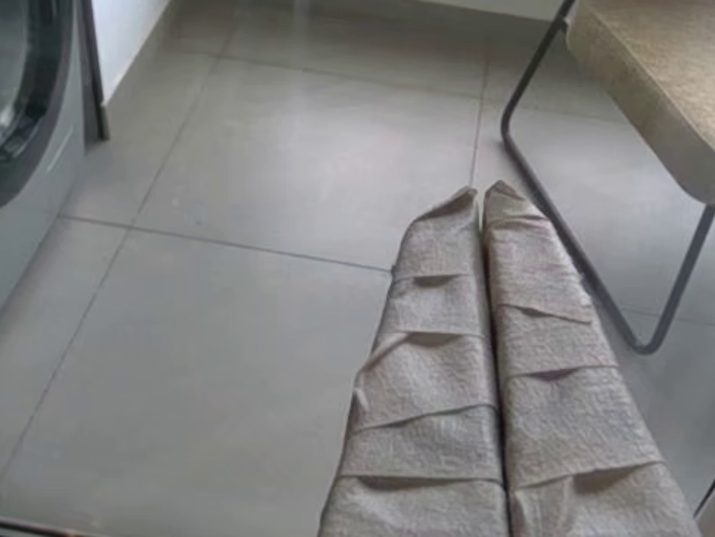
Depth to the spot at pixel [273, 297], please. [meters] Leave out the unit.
1.54

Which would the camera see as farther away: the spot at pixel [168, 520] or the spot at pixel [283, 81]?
spot at pixel [283, 81]

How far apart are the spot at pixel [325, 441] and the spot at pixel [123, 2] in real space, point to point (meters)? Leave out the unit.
0.89

